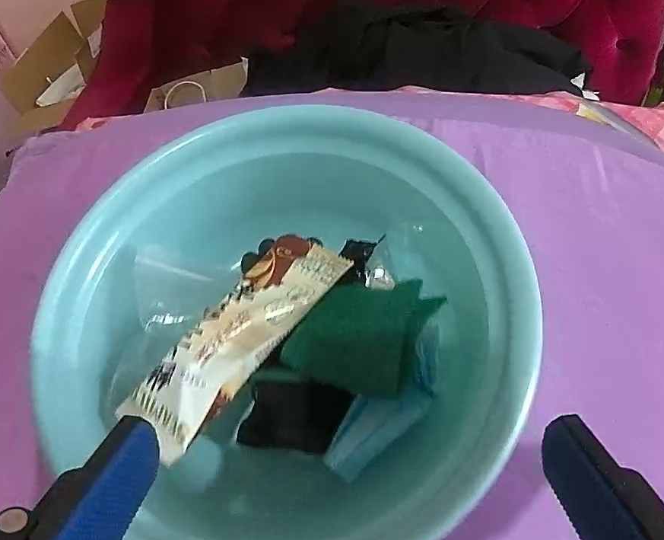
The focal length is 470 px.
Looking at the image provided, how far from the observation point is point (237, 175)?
0.981ft

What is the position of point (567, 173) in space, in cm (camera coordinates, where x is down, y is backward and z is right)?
(-7.8, -33.2, 18.5)

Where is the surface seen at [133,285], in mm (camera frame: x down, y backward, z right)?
(9, -285, -129)

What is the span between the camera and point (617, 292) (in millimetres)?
275

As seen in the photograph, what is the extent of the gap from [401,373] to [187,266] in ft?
0.504

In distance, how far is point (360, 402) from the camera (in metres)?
0.246

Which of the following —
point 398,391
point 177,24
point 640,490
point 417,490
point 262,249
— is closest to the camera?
point 640,490

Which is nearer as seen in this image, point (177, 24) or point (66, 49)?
point (177, 24)

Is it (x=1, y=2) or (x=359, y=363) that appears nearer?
(x=359, y=363)

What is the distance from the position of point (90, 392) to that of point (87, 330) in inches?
1.52

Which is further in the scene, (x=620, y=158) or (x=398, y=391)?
(x=620, y=158)

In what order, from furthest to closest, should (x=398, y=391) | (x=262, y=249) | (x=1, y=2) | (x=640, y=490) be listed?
(x=1, y=2) → (x=262, y=249) → (x=398, y=391) → (x=640, y=490)

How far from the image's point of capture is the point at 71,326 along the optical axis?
24.5cm

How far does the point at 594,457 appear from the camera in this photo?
8.3cm

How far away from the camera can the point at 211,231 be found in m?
0.311

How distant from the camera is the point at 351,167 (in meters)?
0.284

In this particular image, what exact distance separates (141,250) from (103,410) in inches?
4.10

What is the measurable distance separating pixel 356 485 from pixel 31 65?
1249 millimetres

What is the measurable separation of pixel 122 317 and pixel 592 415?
299 mm

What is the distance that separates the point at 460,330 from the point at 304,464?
0.393 feet

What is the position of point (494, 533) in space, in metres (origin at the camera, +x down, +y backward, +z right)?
(0.147, -0.220, 0.090)

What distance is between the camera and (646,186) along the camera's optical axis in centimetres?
31.1

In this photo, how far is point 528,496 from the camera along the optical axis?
0.743ft
